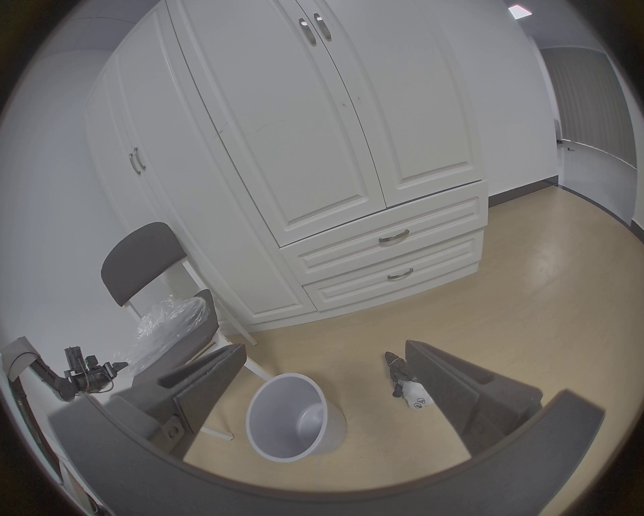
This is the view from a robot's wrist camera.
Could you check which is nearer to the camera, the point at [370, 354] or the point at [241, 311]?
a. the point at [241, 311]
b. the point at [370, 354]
b

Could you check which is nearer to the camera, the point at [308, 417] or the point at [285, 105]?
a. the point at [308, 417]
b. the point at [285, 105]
b

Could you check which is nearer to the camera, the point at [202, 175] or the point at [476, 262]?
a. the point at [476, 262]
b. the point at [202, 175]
b

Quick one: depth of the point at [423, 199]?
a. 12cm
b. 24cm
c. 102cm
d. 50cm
d

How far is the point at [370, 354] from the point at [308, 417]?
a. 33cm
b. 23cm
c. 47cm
a

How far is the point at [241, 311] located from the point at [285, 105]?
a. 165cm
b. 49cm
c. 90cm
c

